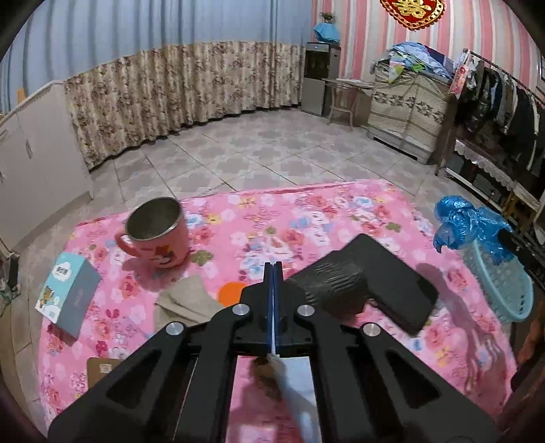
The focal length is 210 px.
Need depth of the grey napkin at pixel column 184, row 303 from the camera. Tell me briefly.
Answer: Roughly 19 cm.
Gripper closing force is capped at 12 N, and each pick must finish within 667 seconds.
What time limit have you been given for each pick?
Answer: Each pick must finish within 667 seconds.
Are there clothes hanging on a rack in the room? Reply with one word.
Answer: Yes
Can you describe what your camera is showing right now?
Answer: I see a table with a pink flowered cloth holding a mug, a box, a black board and some crumpled cloth, in a tiled room with curtains and a clothes rack behind.
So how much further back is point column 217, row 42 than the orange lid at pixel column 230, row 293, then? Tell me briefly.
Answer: Roughly 137 cm.
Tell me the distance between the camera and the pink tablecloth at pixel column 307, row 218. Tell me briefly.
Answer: Looks like 33 cm.
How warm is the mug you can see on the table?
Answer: I can't tell from a photo.
